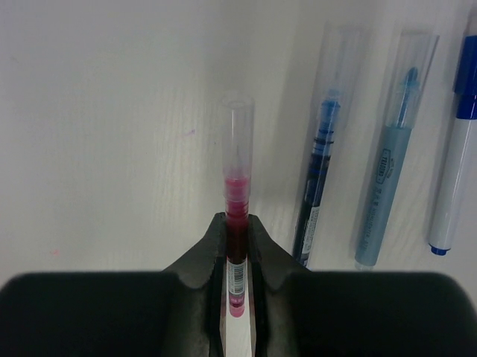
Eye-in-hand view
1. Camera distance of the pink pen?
15 centimeters.
